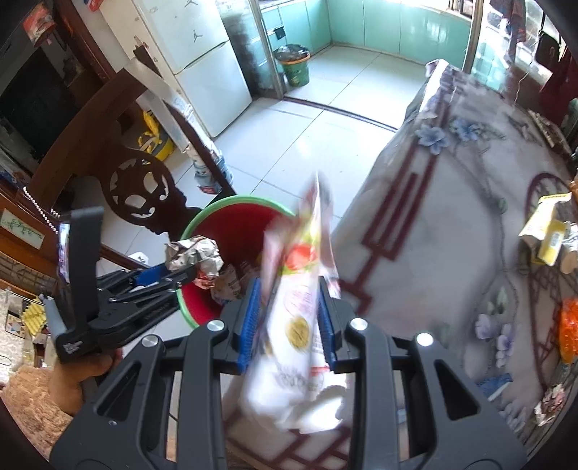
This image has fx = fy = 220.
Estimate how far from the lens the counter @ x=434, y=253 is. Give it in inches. 8.0
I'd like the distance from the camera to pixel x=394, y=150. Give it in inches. 10.9
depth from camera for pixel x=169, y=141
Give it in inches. 58.9
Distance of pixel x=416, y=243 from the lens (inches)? 8.4
